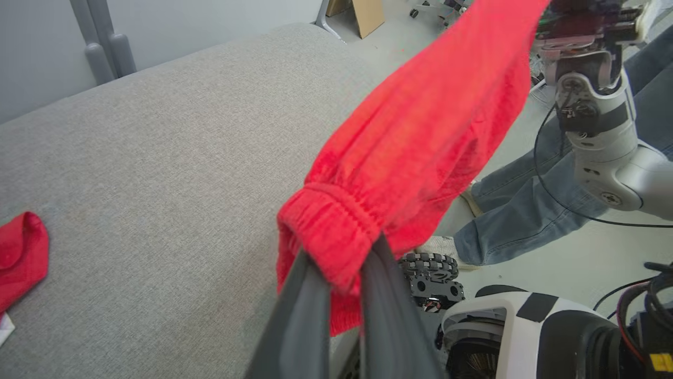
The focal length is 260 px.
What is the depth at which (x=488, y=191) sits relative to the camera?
0.851m

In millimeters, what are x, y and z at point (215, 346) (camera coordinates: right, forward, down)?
(-120, 253, 165)

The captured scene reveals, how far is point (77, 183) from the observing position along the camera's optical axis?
258 millimetres

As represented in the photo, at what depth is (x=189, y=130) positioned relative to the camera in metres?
0.333

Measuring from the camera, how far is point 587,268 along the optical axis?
1165mm

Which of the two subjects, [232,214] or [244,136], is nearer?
[232,214]

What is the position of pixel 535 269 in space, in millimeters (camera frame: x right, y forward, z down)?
(854, 1057, 372)

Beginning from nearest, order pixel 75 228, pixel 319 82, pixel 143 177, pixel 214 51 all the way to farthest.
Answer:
pixel 75 228
pixel 143 177
pixel 214 51
pixel 319 82

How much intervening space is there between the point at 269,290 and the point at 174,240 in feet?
0.386

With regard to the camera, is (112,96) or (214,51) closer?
(112,96)

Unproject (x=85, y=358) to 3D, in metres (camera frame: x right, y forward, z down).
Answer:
(-0.216, 0.206, 0.153)

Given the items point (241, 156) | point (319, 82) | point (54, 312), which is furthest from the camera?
point (319, 82)

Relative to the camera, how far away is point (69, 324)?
21.0cm

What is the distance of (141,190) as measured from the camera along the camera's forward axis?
280 millimetres

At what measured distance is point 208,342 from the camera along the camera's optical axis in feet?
0.825

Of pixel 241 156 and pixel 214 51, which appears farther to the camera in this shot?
pixel 214 51

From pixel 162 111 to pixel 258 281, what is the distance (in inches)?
9.93

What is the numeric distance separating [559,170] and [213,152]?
69.4 cm

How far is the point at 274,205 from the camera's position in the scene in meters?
0.335

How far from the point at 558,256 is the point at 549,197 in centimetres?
85.2

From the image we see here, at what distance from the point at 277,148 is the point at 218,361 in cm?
26.2

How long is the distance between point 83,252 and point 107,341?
0.282ft

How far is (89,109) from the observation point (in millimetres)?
297
